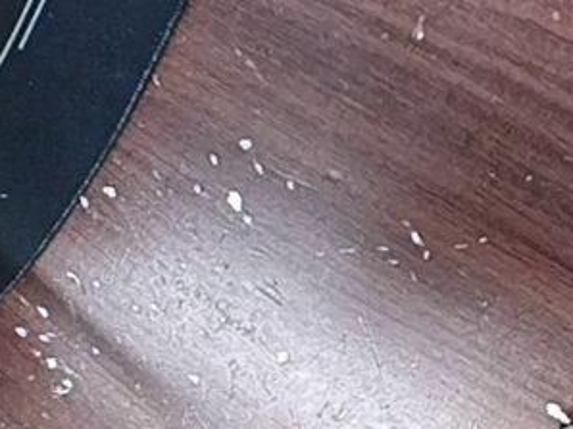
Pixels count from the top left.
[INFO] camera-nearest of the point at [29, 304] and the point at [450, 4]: point at [450, 4]
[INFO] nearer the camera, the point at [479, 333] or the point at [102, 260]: point at [479, 333]
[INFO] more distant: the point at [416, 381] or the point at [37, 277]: point at [37, 277]
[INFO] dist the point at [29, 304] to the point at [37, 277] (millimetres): 10
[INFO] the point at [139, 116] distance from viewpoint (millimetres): 184
